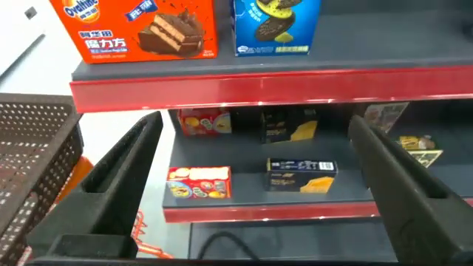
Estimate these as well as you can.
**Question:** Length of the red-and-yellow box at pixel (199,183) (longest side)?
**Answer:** About 14.9 cm.

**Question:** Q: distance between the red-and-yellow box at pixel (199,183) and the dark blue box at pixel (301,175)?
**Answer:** roughly 24.5 cm

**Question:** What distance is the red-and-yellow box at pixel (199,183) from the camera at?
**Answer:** About 57.8 cm from the camera.

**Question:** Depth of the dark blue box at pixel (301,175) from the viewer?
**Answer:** The dark blue box at pixel (301,175) sits about 58.1 cm away.

